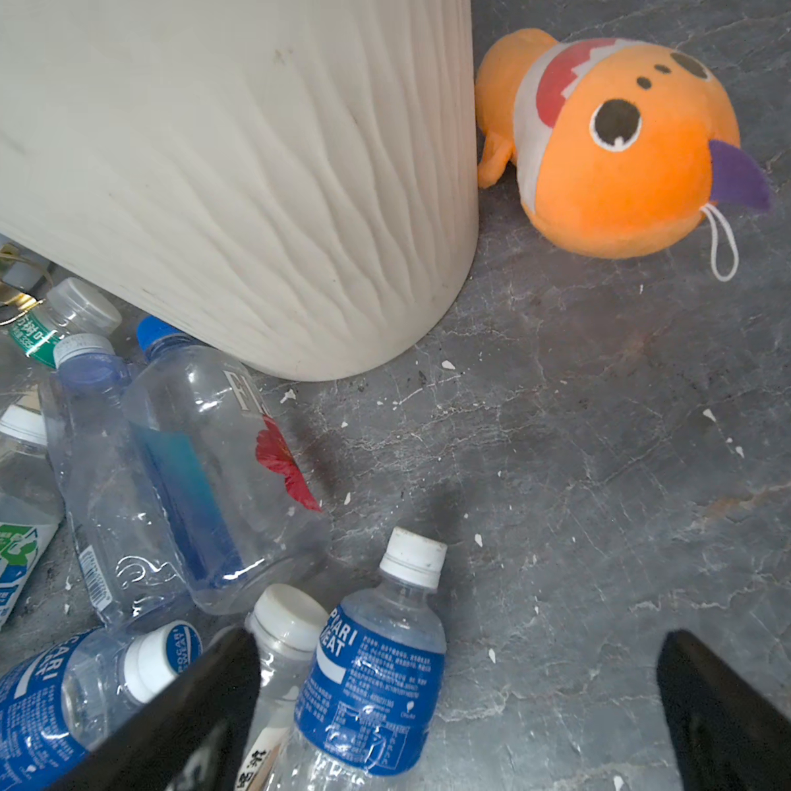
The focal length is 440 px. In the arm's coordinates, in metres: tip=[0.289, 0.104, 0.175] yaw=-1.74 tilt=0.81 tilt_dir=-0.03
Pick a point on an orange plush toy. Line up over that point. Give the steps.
Orange plush toy: pixel (615, 149)
Going straight down, the gripper lands at: (498, 593)
Error right in the image ≈ 0.068 m
Error up in the image ≈ 0.190 m
Image right, in the arm's axes = (cos(yaw), sin(yaw)) = (cos(-1.74), sin(-1.74)) = (-0.168, -0.986)
Image up, in the arm's axes = (-sin(yaw), cos(yaw)) = (0.986, -0.168)
Move = error right · image right + error up · image up = 0.068 · (-0.168, -0.986) + 0.190 · (0.986, -0.168) = (0.176, -0.099) m
Target = tip + move = (0.289, 0.104) + (0.176, -0.099) = (0.465, 0.005) m
Length of the move = √(0.176² + (-0.099)²) = 0.202 m
Lined up before the move (within 0.02 m)? 0.202 ≥ 0.02, so no
